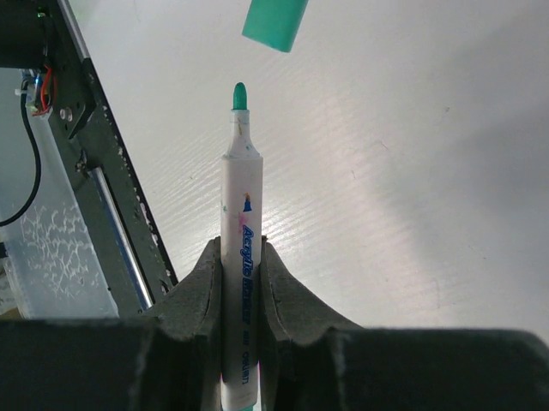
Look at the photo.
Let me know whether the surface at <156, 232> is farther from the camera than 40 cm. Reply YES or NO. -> NO.
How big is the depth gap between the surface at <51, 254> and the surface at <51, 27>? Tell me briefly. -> Roughly 14.8 cm farther from the camera.
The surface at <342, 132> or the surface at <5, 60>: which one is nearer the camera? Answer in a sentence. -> I'd say the surface at <342, 132>.
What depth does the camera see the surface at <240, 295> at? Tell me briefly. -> About 10.9 cm.
